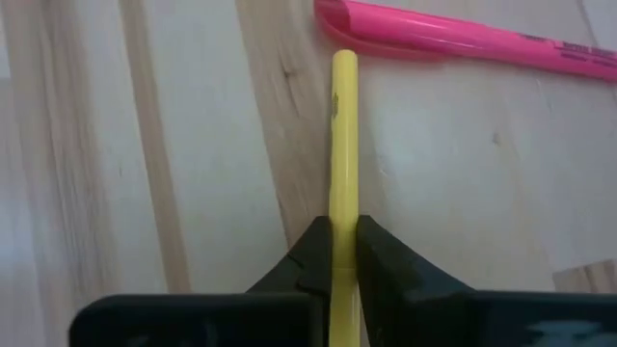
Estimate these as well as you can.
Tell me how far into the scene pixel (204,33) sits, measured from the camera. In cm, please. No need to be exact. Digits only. 10
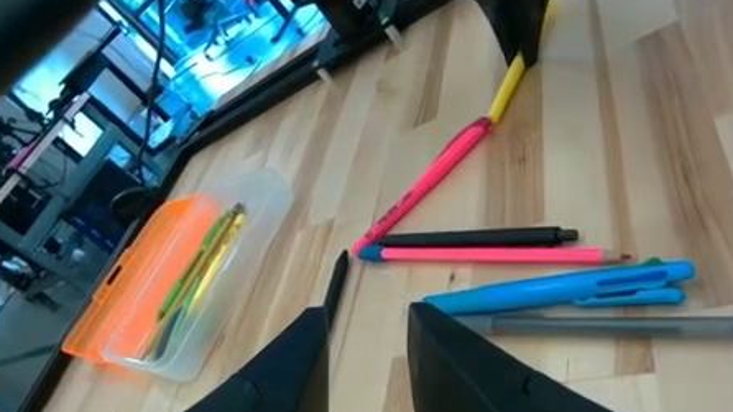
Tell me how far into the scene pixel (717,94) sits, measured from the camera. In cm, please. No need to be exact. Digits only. 30
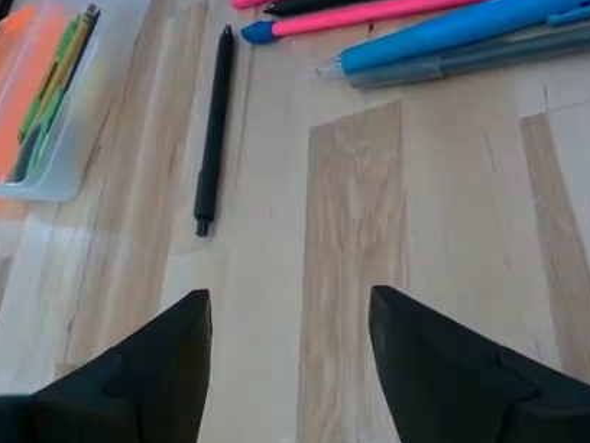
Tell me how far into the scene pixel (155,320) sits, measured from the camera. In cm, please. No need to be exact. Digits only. 8
